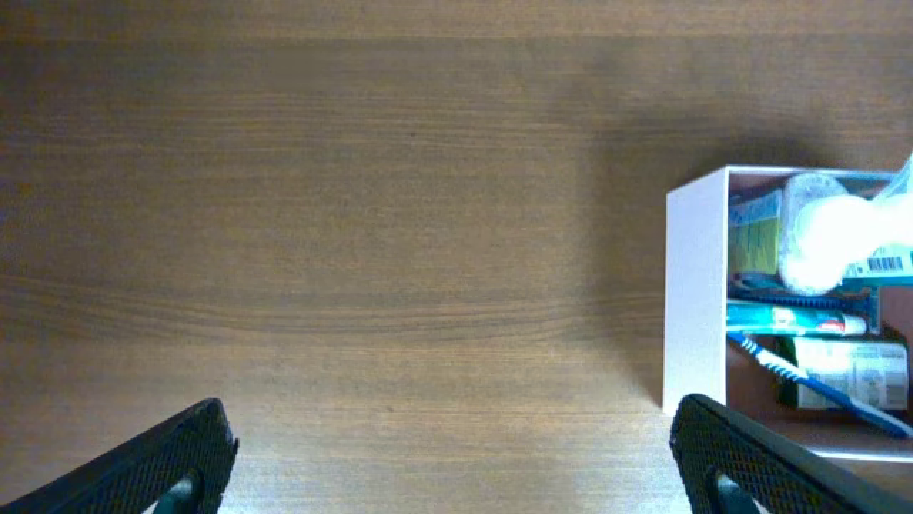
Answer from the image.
How far must you still advance to be level with the toothbrush?
A) 36.6 centimeters B) 22.7 centimeters
B
The toothbrush — left of the gripper or not?
A) No B) Yes
A
